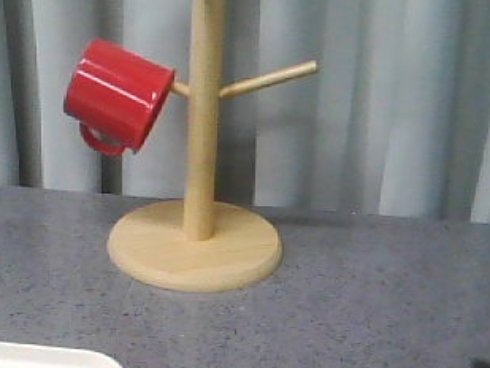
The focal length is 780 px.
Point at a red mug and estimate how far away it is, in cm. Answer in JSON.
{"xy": [116, 94], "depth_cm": 59.7}
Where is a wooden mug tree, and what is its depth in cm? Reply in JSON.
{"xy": [197, 243], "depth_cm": 65.7}
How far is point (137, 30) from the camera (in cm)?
72.1
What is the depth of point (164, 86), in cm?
60.3
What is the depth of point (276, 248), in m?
0.657
